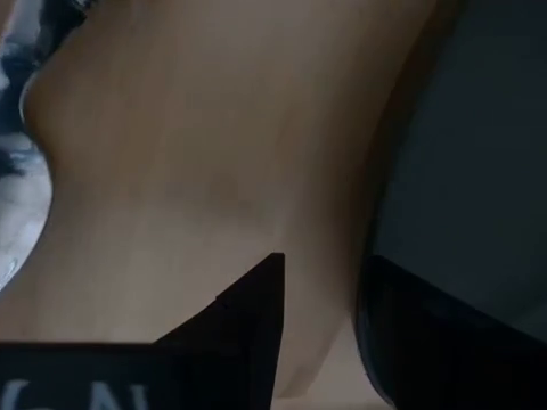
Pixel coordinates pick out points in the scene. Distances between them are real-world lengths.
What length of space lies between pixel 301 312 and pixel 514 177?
9.7 centimetres

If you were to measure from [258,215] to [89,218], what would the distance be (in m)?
0.049

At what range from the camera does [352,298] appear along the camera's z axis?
15.6 cm

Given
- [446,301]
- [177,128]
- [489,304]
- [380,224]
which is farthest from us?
[489,304]

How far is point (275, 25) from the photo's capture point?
0.096m

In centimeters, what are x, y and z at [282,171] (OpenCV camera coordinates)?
(0.3, -1.1, 11.7)

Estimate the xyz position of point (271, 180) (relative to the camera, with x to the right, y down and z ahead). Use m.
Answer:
(0.000, -0.008, 0.117)

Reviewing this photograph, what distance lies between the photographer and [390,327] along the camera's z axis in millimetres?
82

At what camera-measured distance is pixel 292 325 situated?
5.97 inches

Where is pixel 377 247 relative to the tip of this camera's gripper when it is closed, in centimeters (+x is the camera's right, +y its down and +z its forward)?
(2.1, -0.5, 2.1)

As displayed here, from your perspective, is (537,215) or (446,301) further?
(537,215)

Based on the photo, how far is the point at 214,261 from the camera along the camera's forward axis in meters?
0.125

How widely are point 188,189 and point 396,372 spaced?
7.3cm

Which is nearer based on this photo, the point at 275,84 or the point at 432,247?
the point at 275,84

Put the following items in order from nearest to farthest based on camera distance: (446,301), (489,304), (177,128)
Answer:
(446,301) < (177,128) < (489,304)

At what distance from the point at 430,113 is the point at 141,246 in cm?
9.9

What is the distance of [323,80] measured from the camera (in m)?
0.107

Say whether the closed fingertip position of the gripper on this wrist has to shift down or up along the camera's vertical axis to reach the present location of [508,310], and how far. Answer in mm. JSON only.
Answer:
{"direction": "down", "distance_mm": 28}

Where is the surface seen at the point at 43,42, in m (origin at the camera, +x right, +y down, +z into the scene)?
(-0.048, -0.034, 0.081)

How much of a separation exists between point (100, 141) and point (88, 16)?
2.8 centimetres

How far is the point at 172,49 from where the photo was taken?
3.58 inches

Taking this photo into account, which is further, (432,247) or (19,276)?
(432,247)

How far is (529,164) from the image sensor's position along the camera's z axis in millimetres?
131

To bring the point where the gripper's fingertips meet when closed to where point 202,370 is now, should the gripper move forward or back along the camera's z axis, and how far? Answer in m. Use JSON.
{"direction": "back", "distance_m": 0.071}

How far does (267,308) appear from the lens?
0.236ft

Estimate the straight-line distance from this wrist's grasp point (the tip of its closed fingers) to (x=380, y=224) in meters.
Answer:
0.031
